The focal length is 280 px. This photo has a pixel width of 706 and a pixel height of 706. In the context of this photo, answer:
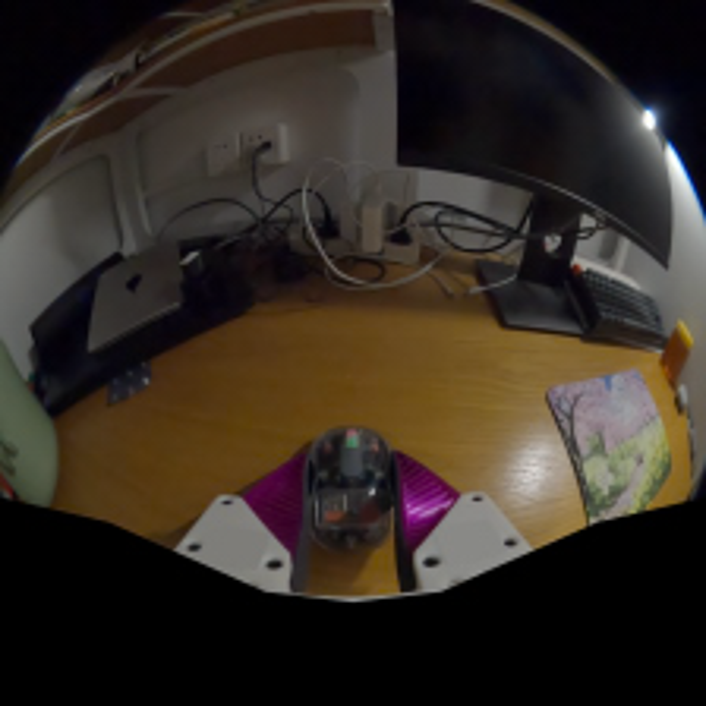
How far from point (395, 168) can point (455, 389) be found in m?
0.41

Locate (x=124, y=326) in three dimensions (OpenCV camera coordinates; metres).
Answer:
(-0.303, -0.034, 0.267)

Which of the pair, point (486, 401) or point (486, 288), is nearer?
point (486, 401)

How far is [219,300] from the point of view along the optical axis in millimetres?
330

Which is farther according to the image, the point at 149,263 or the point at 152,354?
the point at 149,263

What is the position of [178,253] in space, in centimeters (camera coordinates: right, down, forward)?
(-30.6, -17.1, 38.7)

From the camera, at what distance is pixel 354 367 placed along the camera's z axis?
28.1 cm

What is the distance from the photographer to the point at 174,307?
0.30 meters

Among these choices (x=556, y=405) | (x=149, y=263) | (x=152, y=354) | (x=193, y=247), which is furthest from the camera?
(x=193, y=247)

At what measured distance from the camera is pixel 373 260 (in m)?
0.45

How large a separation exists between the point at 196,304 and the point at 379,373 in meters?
0.25

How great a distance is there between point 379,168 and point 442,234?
17.3cm

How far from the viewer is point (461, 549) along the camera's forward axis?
0.07 meters

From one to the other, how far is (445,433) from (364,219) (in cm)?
30.8

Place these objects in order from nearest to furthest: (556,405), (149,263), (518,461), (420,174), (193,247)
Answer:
1. (518,461)
2. (556,405)
3. (149,263)
4. (420,174)
5. (193,247)

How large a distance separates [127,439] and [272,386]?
17.9cm

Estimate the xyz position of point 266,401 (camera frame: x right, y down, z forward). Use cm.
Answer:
(-8.2, 4.7, 24.8)

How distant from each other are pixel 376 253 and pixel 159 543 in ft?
1.60

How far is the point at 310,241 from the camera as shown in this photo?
45.0 centimetres

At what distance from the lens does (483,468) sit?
197 millimetres

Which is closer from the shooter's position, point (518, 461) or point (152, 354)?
point (518, 461)

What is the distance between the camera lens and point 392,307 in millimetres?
356

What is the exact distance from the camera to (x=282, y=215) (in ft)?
1.65
